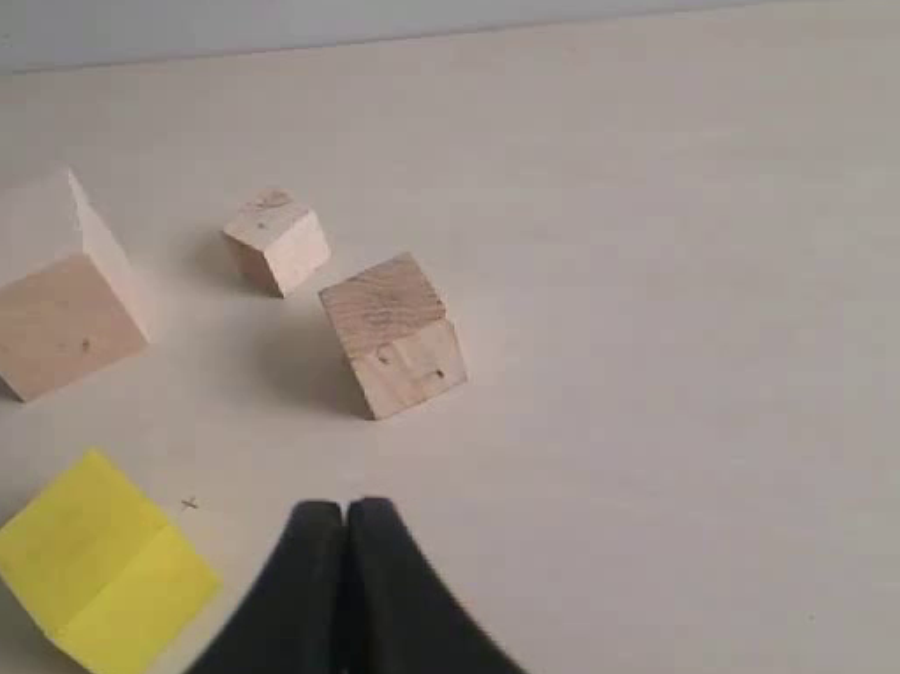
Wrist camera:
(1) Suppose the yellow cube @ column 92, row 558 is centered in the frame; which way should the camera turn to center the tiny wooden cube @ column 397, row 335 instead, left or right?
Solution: right
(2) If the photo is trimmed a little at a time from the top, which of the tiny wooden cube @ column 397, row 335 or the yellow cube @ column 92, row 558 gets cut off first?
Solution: the tiny wooden cube
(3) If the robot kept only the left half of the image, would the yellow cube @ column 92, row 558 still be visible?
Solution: yes
